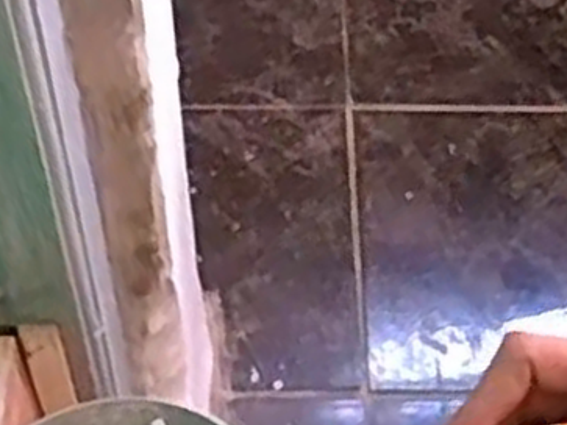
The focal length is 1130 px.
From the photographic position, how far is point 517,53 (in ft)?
3.711

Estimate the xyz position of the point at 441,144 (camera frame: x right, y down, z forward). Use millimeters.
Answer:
(148, -64, 1056)

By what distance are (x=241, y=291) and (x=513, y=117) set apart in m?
0.318

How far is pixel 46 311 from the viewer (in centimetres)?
55.0

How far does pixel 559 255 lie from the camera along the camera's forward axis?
38.88 inches

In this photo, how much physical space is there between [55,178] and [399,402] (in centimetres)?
49.8

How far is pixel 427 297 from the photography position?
0.968 m

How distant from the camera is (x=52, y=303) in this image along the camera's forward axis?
547 mm

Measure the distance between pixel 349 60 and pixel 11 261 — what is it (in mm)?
656

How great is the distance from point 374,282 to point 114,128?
0.493 m

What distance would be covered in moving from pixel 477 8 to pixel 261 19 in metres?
0.224

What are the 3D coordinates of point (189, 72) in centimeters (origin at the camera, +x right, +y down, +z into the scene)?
(-9.1, -13.7, 110.1)

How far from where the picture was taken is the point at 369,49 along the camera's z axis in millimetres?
1128

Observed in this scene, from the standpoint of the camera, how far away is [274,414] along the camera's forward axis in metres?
0.902

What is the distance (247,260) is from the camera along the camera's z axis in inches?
38.64

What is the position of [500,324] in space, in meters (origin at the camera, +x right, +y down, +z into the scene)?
(0.181, 0.093, 0.942)

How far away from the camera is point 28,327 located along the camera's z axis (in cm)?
55.7

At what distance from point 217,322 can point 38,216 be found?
18.15 inches
